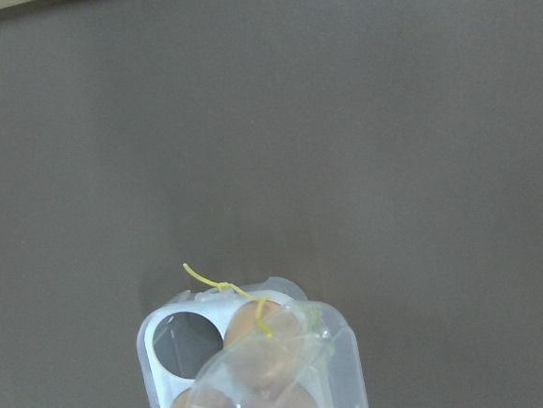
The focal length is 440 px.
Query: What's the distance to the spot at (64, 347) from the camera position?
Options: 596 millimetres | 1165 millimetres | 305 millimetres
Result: 305 millimetres
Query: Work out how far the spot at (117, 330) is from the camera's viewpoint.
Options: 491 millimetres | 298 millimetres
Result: 298 millimetres
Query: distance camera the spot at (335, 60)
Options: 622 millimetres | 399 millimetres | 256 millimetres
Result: 256 millimetres
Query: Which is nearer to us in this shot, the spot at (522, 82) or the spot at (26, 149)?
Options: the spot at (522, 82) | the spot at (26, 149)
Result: the spot at (522, 82)
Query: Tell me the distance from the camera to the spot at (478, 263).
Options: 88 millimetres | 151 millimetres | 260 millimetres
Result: 260 millimetres
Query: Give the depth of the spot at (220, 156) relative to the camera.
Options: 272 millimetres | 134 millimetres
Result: 272 millimetres
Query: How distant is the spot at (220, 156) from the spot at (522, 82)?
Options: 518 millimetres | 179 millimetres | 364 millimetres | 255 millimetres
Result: 179 millimetres
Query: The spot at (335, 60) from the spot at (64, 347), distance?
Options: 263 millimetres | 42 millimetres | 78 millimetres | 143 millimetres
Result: 263 millimetres
